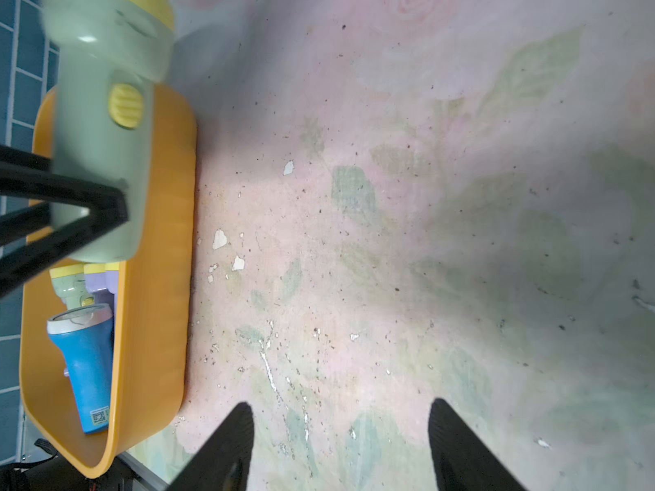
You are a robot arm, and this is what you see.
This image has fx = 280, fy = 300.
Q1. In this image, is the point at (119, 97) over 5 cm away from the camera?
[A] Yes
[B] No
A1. [A]

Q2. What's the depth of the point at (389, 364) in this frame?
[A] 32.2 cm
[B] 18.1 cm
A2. [B]

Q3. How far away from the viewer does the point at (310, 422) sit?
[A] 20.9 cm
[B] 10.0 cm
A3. [A]

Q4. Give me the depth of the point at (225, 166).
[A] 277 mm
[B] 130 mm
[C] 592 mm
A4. [A]

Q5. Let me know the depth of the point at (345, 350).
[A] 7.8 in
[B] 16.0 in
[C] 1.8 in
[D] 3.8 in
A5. [A]

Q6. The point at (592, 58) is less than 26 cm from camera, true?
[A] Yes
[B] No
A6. [A]

